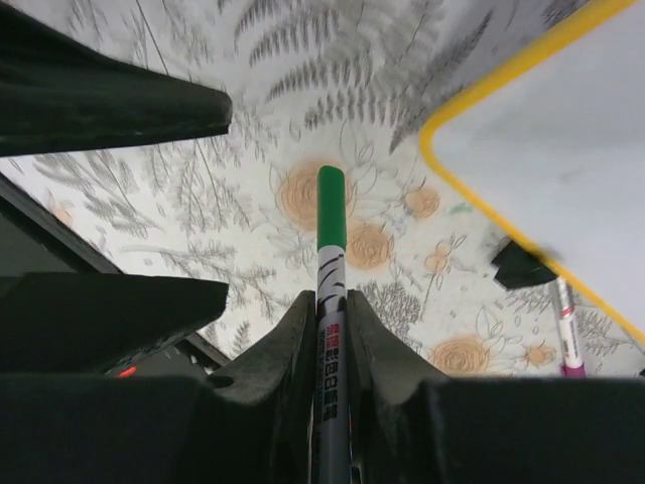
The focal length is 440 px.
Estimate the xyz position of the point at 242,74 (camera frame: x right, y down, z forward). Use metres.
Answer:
(-0.038, -0.080, 0.209)

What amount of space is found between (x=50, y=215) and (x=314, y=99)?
0.155 meters

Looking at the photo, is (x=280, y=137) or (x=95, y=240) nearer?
(x=280, y=137)

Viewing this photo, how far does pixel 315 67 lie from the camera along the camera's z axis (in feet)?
0.682

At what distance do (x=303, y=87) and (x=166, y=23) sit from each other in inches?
2.65

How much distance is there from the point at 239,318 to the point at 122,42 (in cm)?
15.8

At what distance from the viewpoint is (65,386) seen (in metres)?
0.034

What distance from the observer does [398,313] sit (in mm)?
267

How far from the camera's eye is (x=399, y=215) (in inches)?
9.45

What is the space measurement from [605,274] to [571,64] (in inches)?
5.10

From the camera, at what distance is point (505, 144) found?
0.171 meters

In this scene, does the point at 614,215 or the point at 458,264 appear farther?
the point at 458,264

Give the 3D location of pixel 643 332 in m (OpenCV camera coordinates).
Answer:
(0.187, 0.053, 0.246)

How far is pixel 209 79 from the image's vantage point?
0.687 ft

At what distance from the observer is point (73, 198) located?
23.3cm

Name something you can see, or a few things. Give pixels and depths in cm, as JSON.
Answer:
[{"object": "green marker", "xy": [332, 216], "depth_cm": 16.7}]

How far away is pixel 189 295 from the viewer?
0.401 feet

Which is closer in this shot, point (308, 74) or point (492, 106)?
point (492, 106)
